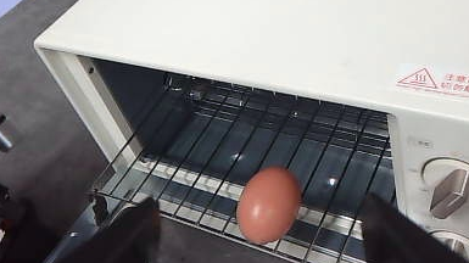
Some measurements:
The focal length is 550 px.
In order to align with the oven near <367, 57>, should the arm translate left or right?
Right.
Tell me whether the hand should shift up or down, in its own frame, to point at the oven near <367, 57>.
Down.
